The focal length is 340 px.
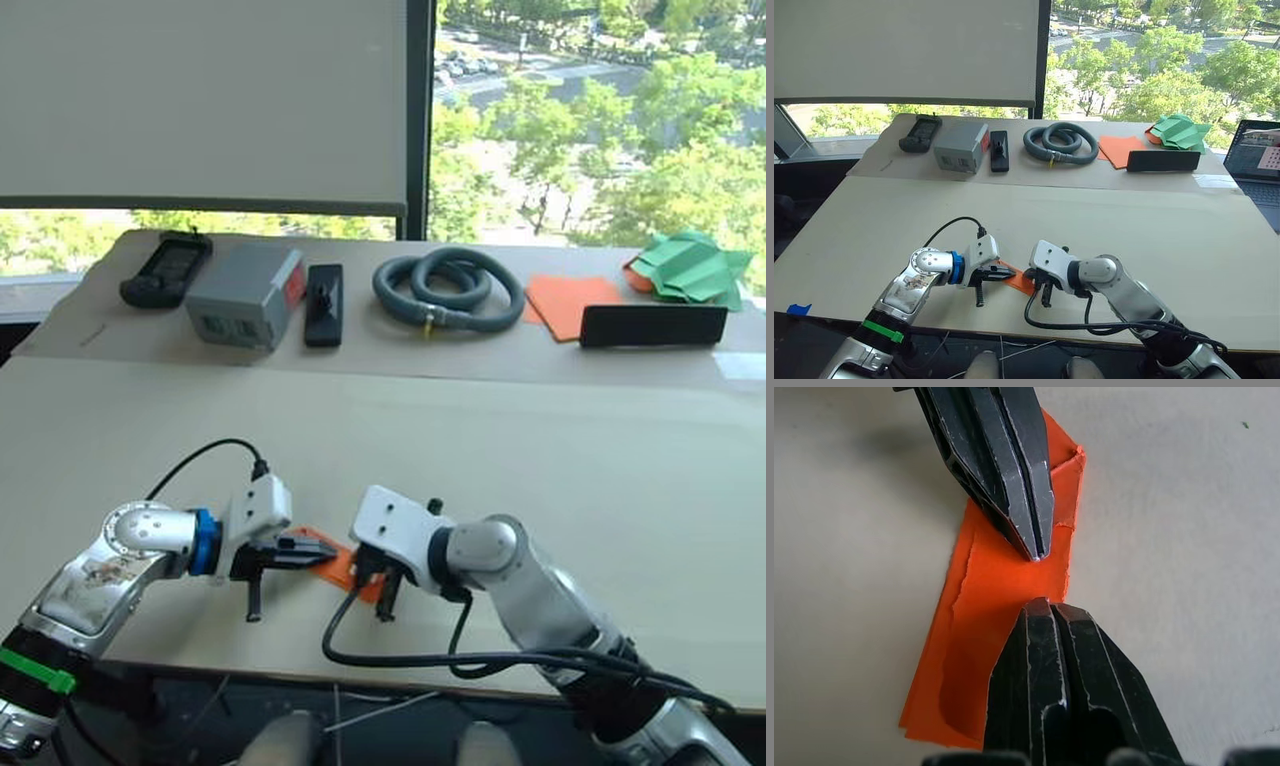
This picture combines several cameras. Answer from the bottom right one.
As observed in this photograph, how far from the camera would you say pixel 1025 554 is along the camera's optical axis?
116 mm

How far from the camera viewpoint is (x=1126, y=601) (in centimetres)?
11.0

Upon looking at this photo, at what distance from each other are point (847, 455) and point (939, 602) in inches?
2.98

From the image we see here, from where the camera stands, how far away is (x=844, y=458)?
0.437 ft

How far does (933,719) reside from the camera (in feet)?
0.308

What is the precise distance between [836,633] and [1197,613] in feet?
0.381

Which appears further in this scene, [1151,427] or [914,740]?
[1151,427]

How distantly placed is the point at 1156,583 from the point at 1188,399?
0.316 feet

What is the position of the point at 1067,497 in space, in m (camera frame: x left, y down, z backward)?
(-0.015, -0.030, -0.126)

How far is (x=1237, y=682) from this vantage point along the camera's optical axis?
0.100 metres

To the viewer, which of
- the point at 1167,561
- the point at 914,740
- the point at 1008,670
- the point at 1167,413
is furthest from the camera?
the point at 1167,413

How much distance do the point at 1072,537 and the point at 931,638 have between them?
5.8 centimetres

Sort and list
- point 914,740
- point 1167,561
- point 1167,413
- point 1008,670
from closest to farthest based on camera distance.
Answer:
point 1008,670, point 914,740, point 1167,561, point 1167,413

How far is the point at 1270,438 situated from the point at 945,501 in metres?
0.143

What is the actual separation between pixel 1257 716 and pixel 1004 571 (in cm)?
8.7

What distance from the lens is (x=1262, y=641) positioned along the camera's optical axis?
106 millimetres

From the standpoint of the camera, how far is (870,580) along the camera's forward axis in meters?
0.113

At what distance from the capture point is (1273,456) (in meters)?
0.140

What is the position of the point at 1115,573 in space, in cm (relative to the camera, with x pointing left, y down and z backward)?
(-3.0, -0.1, -11.4)

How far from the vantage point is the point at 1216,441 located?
0.141 meters

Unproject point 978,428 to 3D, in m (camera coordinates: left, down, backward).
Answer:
(0.015, -0.044, -0.099)

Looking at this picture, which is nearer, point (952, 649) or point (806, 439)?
point (952, 649)
